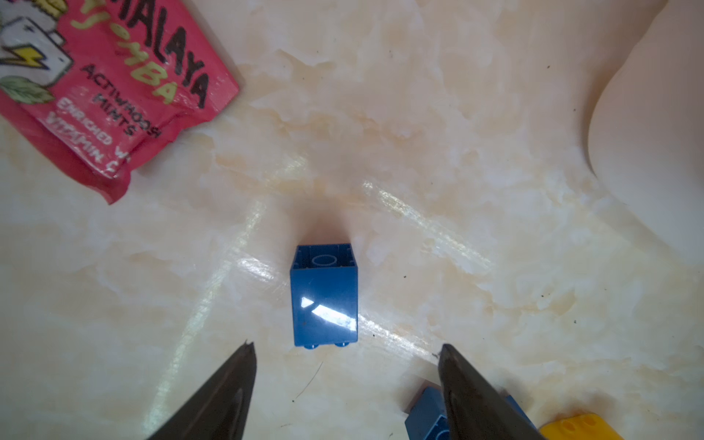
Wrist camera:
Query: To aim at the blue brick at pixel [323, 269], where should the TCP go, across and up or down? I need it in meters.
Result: 0.010 m to the left, 0.015 m up
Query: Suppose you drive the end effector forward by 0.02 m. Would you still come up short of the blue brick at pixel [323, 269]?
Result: yes
